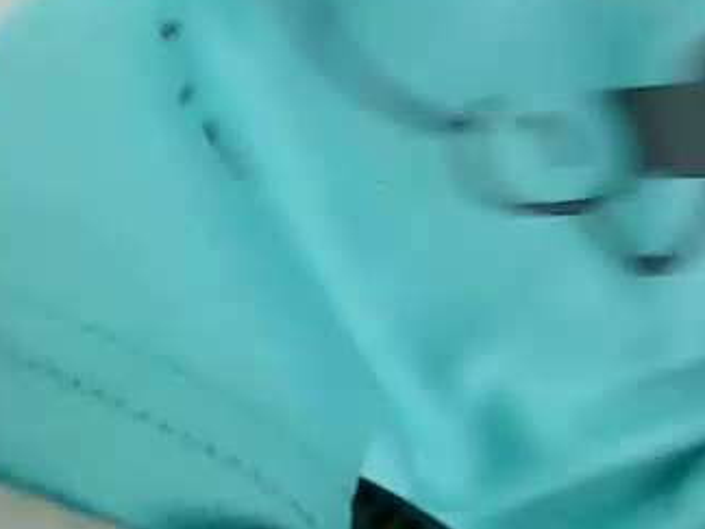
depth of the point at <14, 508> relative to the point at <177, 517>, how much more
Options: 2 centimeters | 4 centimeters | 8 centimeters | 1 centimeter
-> 8 centimeters
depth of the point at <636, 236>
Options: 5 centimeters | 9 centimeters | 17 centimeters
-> 17 centimeters
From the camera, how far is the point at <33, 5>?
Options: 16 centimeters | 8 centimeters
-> 16 centimeters
